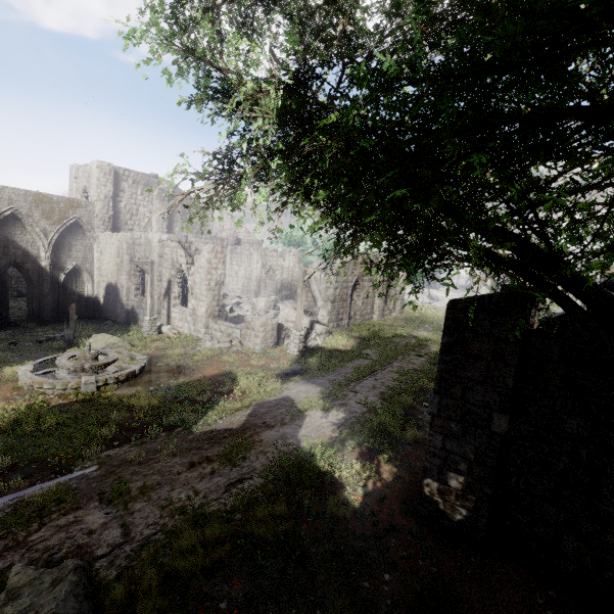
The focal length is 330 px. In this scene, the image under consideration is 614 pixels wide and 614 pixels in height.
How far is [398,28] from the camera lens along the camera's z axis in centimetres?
261

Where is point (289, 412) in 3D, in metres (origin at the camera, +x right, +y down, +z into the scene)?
(-0.56, 3.43, 10.75)

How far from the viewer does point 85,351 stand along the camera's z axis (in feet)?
44.2

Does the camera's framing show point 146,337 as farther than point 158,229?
No

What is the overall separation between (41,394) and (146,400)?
153 inches

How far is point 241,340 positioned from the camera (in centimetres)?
1865

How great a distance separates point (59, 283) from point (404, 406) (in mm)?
28195

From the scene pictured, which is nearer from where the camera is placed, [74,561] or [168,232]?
[74,561]

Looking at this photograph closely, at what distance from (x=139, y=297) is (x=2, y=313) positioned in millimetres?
9066

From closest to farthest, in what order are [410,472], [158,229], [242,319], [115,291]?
[410,472] → [242,319] → [115,291] → [158,229]

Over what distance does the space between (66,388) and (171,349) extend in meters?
5.41

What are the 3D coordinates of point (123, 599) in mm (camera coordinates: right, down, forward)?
(-2695, 4289, 4960)

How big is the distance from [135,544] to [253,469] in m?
2.78

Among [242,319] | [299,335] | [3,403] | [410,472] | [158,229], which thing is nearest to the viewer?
[410,472]

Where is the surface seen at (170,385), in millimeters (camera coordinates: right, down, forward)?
(-5239, 3017, 12726)

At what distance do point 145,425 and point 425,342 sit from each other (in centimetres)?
1722

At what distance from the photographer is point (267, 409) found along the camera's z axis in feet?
36.1

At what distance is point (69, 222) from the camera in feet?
87.0

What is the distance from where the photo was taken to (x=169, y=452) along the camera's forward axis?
8.46m

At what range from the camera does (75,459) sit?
8.19 m

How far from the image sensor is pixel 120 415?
1034 centimetres

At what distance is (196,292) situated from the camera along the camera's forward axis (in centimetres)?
2037
